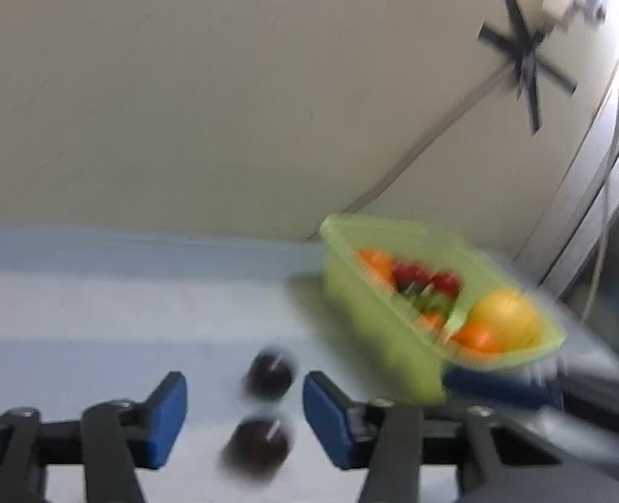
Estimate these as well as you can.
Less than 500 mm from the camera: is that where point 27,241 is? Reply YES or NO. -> YES
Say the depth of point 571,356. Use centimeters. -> approximately 41.9 cm
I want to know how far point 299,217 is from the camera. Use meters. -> approximately 0.403 m
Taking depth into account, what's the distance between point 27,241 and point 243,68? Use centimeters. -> approximately 19.3 cm
